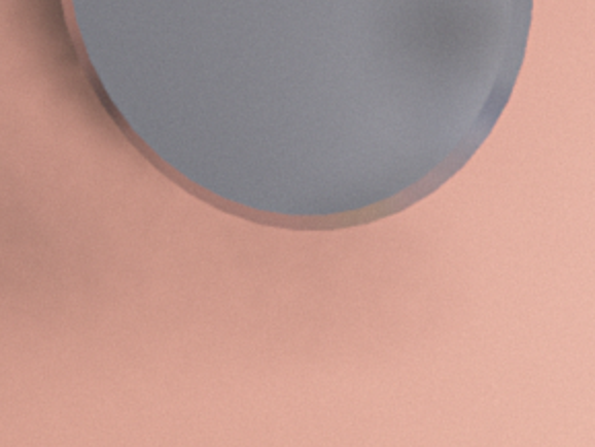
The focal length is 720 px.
The surface at (x=556, y=433) is how far from the surface at (x=283, y=116)? Use a full sentence. -> Going straight from the surface at (x=283, y=116) to the surface at (x=556, y=433) covers 11.0 centimetres.
how far between the surface at (x=15, y=48) and the surface at (x=439, y=303)
Use a full sentence. -> From the surface at (x=15, y=48) to the surface at (x=439, y=303) it is 11.3 centimetres.
Tell me the distance from the viewpoint to the surface at (x=593, y=89). Use a full sentence. -> The surface at (x=593, y=89) lies at roughly 15.9 centimetres from the camera.
What's the distance to the surface at (x=439, y=303) from the camera position? Use a full sentence. -> By my estimate, the surface at (x=439, y=303) is 17.8 centimetres from the camera.
Kindly provide the distance between the surface at (x=1, y=268) and the surface at (x=593, y=89). Use a full sentence. -> The straight-line distance between the surface at (x=1, y=268) and the surface at (x=593, y=89) is 15.2 centimetres.
Compute the depth of the surface at (x=15, y=48) in camera coordinates. Use a full sentence. -> The camera depth at the surface at (x=15, y=48) is 18.7 centimetres.
Farther one, the surface at (x=406, y=87) or the surface at (x=556, y=433)? Use a full sentence. -> Ranking the surface at (x=406, y=87) and the surface at (x=556, y=433) by depth, the farther comes out as the surface at (x=556, y=433).
Camera-wise, the surface at (x=1, y=268) or the surface at (x=283, y=116), which is closer? Use a full sentence. -> Out of the surface at (x=1, y=268) and the surface at (x=283, y=116), closest to the camera is the surface at (x=283, y=116).
